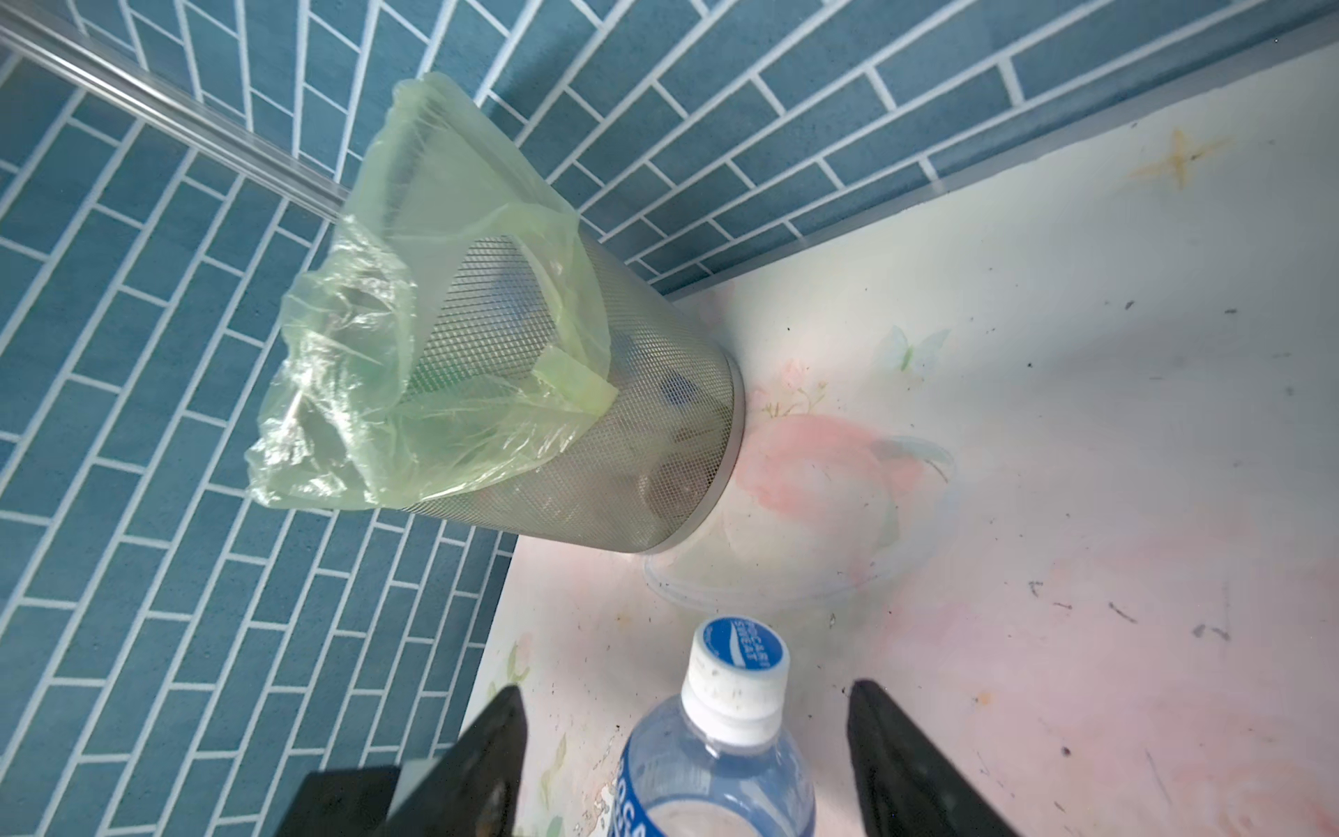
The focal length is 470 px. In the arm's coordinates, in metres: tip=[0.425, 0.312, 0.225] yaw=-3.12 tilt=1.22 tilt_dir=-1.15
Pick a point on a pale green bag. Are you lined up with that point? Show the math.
Pale green bag: at (365, 443)
Going straight down, the gripper lands at: (1012, 739)
Gap right in the image ≈ -0.136 m
Gap up in the image ≈ 0.099 m
Image right, in the arm's axes = (cos(yaw), sin(yaw)) = (cos(-3.12), sin(-3.12)) = (-1.000, -0.022)
Image up, in the arm's axes = (-sin(yaw), cos(yaw)) = (0.022, -1.000)
Move = gap right · image right + gap up · image up = -0.136 · (-1.000, -0.022) + 0.099 · (0.022, -1.000) = (0.138, -0.096) m
New position = tip + move = (0.425, 0.312) + (0.138, -0.096) = (0.563, 0.216) m
Distance to move = √(0.138² + (-0.096)²) = 0.168 m
Lined up (within 0.02 m)? 0.168 ≥ 0.02, so no
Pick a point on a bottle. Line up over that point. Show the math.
Bottle: at (713, 774)
Going straight down, the gripper lands at: (1012, 739)
Gap right in the image ≈ -0.038 m
Gap up in the image ≈ -0.011 m
Image right, in the arm's axes = (cos(yaw), sin(yaw)) = (cos(-3.12), sin(-3.12)) = (-1.000, -0.022)
Image up, in the arm's axes = (-sin(yaw), cos(yaw)) = (0.022, -1.000)
Move = gap right · image right + gap up · image up = -0.038 · (-1.000, -0.022) + (-0.011) · (0.022, -1.000) = (0.038, 0.012) m
New position = tip + move = (0.425, 0.312) + (0.038, 0.012) = (0.463, 0.324) m
Distance to move = √(0.038² + 0.012²) = 0.040 m
Lined up before the move (within 0.02 m)? 0.040 ≥ 0.02, so no
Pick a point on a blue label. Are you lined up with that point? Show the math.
Blue label: at (741, 640)
Going straight down, the gripper lands at: (1012, 739)
Gap right in the image ≈ -0.022 m
Gap up in the image ≈ 0.021 m
Image right, in the arm's axes = (cos(yaw), sin(yaw)) = (cos(-3.12), sin(-3.12)) = (-1.000, -0.022)
Image up, in the arm's axes = (-sin(yaw), cos(yaw)) = (0.022, -1.000)
Move = gap right · image right + gap up · image up = -0.022 · (-1.000, -0.022) + 0.021 · (0.022, -1.000) = (0.022, -0.021) m
New position = tip + move = (0.425, 0.312) + (0.022, -0.021) = (0.447, 0.291) m
Distance to move = √(0.022² + (-0.021)²) = 0.030 m
Lined up (within 0.02 m)? 0.030 ≥ 0.02, so no
